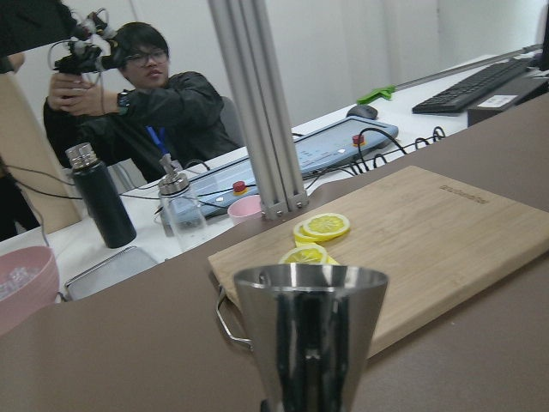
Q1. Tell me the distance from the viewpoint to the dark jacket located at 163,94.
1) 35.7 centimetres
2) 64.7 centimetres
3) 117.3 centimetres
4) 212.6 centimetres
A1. 3

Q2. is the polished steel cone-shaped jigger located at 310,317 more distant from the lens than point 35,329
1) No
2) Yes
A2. 1

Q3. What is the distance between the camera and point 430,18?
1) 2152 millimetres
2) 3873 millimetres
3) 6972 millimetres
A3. 1

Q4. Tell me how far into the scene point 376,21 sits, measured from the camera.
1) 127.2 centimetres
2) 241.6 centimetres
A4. 2

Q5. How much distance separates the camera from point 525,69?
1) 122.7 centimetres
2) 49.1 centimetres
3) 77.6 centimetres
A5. 1

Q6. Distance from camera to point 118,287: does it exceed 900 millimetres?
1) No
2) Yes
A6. 1

